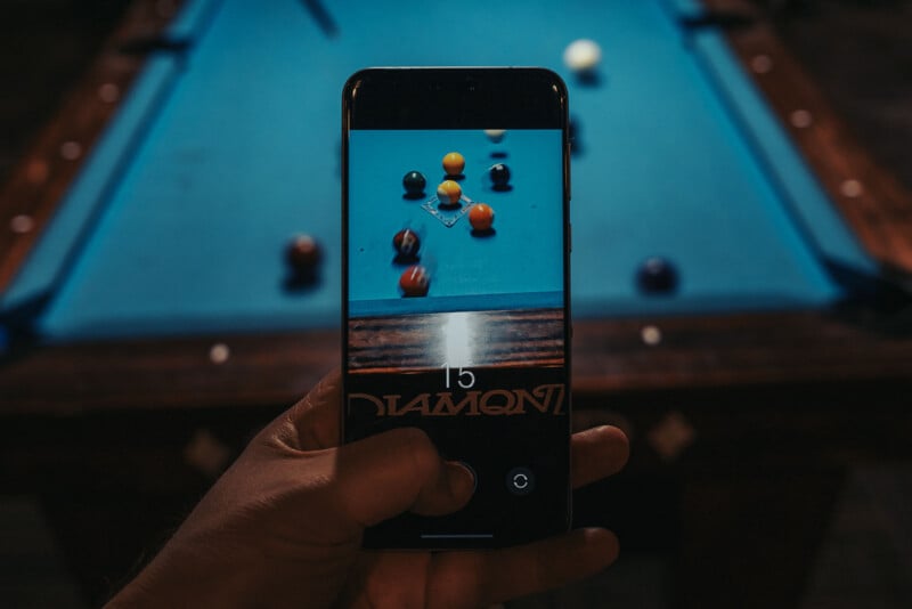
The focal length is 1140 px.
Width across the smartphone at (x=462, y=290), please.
~7.3 cm.

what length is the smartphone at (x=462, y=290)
~15.3 cm.

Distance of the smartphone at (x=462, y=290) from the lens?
~36.9 cm.

